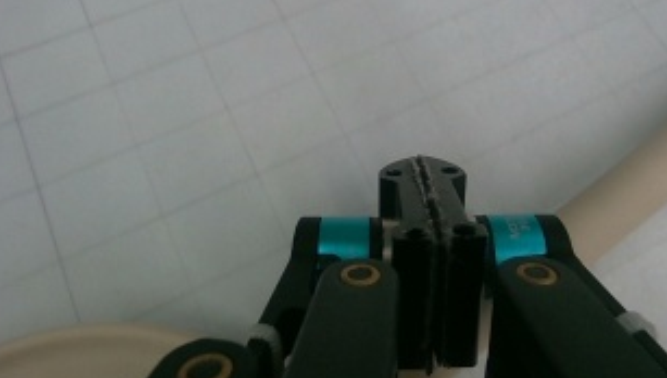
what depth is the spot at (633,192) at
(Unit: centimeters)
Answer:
Approx. 10.9 centimeters.
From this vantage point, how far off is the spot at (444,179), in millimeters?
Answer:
Approx. 85 millimeters.
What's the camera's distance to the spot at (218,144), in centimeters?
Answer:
Approx. 12.0 centimeters.
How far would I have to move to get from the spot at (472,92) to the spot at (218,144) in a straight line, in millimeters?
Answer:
Approx. 67 millimeters.
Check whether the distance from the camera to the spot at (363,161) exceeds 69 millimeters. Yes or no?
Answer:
Yes.
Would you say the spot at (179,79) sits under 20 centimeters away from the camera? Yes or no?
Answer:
Yes.
